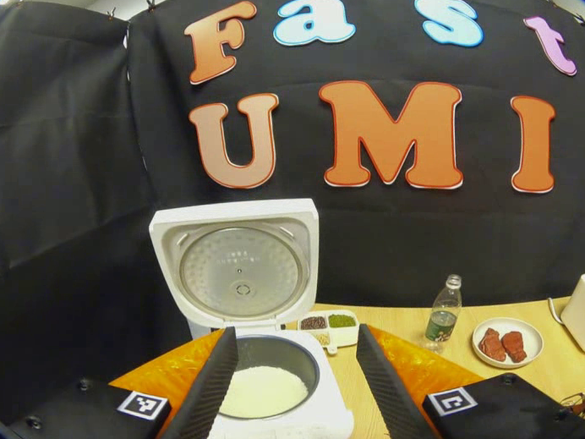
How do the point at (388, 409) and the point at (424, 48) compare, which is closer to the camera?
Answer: The point at (388, 409)
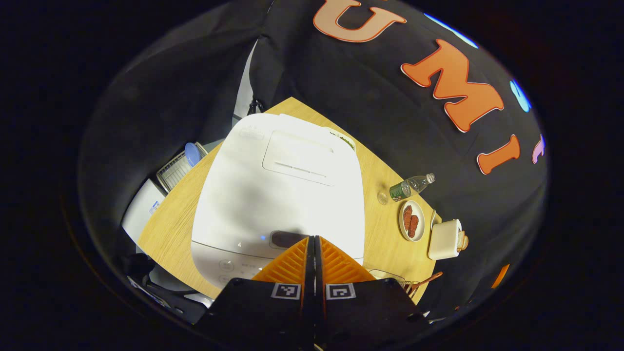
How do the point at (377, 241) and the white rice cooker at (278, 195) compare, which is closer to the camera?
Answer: The white rice cooker at (278, 195)
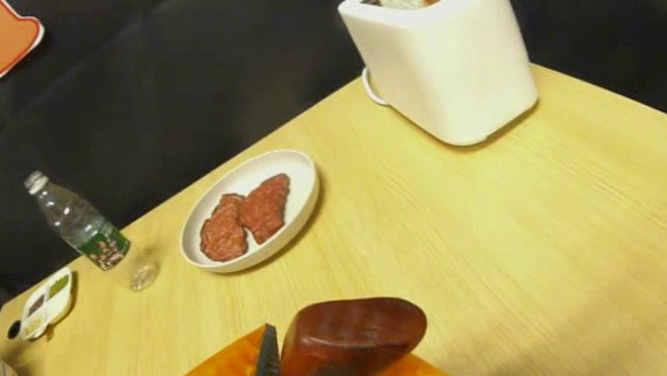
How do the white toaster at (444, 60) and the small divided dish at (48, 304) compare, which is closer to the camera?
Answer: The white toaster
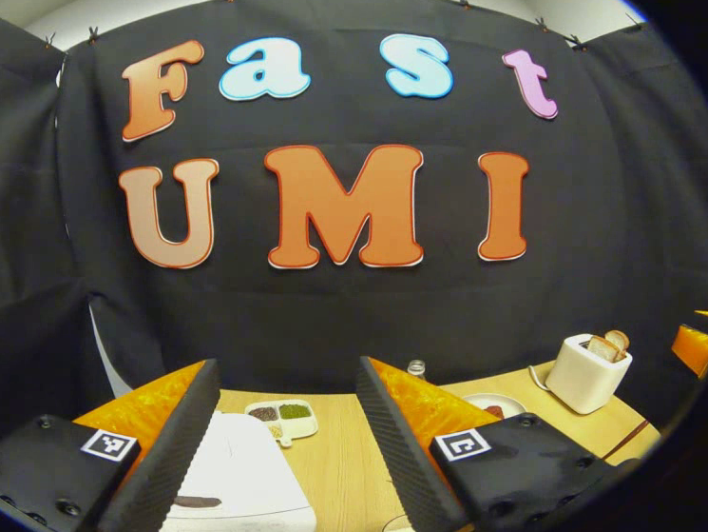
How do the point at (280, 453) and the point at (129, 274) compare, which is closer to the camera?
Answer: The point at (280, 453)
